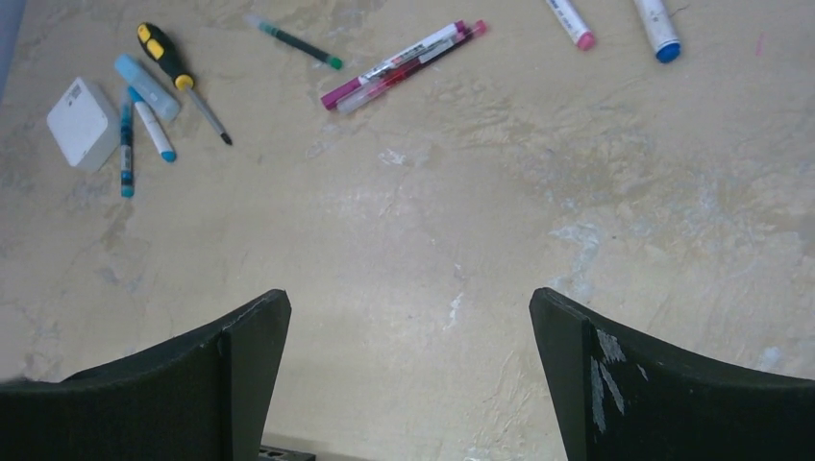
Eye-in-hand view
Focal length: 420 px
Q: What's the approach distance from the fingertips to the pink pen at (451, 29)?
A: The pink pen at (451, 29) is 10.8 in ahead.
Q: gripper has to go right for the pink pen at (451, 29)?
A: yes
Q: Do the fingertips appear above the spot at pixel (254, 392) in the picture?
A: Yes.
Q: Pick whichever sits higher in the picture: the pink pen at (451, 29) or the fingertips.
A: In the picture, the pink pen at (451, 29) appears higher than the fingertips.
